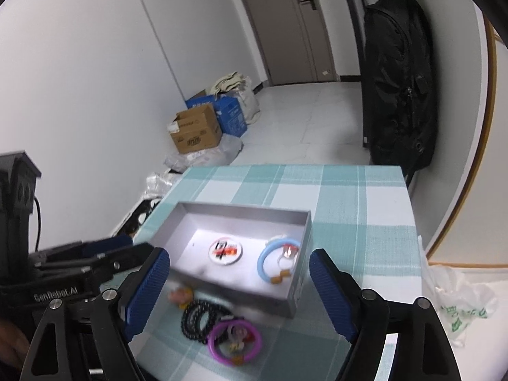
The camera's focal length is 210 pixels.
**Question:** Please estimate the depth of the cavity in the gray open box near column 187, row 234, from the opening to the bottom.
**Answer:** 0.060 meters.

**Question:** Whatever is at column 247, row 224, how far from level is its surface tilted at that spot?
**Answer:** 86°.

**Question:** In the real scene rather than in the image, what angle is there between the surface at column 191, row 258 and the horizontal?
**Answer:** 1°.

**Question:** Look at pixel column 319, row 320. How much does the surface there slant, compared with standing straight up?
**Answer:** 90°.

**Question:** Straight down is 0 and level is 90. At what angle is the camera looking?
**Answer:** 52°.

